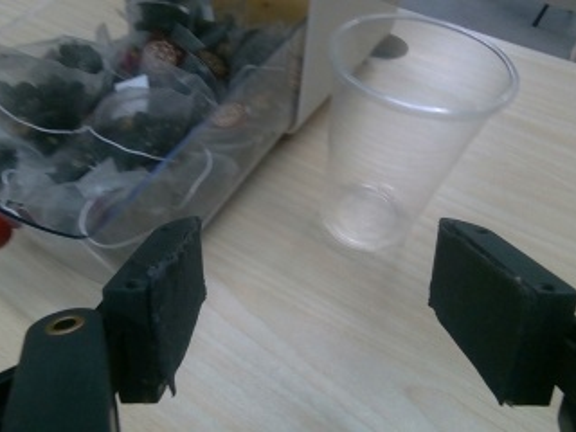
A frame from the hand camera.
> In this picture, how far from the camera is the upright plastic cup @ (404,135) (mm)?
136 mm.
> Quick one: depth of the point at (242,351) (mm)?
166 mm.
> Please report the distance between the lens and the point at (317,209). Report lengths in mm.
218 mm.
